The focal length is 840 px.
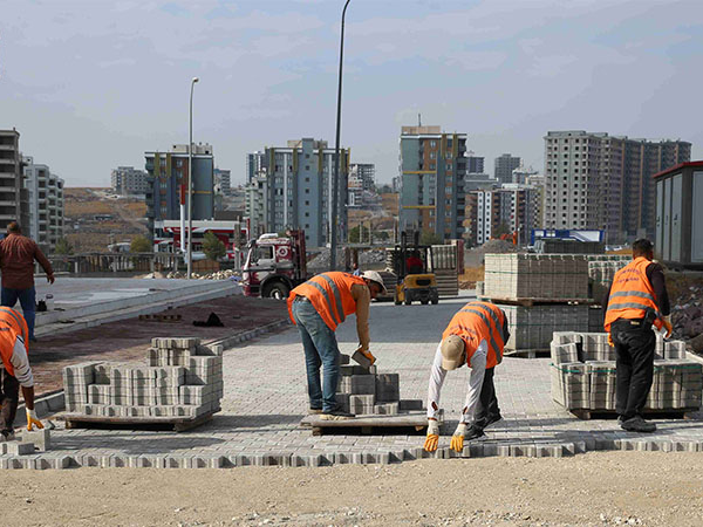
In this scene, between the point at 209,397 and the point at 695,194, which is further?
the point at 695,194

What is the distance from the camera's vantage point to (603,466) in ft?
22.9

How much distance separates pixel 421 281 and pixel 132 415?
2188 centimetres

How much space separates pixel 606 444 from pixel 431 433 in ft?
5.38

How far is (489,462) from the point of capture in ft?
23.3

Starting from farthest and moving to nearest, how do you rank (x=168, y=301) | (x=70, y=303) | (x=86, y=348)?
(x=168, y=301)
(x=70, y=303)
(x=86, y=348)

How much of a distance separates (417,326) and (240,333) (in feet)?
16.3

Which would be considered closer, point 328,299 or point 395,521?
point 395,521

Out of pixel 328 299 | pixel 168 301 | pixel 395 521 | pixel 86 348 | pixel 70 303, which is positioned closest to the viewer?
pixel 395 521

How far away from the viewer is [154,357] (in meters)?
9.08

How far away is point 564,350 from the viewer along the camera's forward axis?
365 inches

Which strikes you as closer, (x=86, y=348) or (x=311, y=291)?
(x=311, y=291)

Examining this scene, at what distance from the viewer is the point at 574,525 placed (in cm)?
547

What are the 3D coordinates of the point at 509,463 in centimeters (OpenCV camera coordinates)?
(131, 167, 707)

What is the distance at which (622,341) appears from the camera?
8233 millimetres

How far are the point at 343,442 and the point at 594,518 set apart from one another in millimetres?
2646

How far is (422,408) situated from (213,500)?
3055 millimetres

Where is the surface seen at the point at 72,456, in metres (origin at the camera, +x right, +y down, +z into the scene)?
(-2.38, 1.64, 7.11)

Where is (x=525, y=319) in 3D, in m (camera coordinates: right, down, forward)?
(2.96, 0.95, 14.40)

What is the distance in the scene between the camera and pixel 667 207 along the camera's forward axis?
28.6m

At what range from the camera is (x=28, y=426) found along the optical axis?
25.4 ft

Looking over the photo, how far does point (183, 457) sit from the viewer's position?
7.03 meters

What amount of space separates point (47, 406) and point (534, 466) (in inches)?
216
